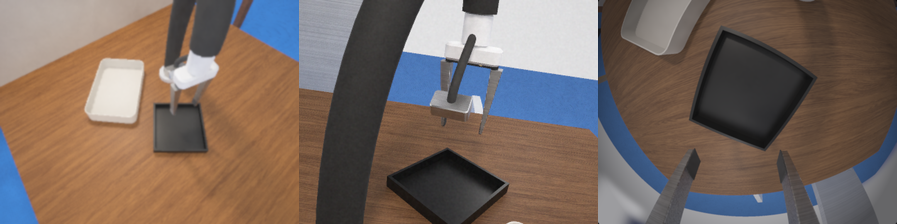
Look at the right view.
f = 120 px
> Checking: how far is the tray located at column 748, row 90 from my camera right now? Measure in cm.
Its depth is about 20.3 cm.
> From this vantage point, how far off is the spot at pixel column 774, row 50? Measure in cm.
Maybe 15.0 cm.
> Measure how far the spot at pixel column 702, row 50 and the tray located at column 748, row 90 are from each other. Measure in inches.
4.4 in or so.
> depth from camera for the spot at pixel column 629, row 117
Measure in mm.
Roughly 255 mm.
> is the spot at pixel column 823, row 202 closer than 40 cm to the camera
No.
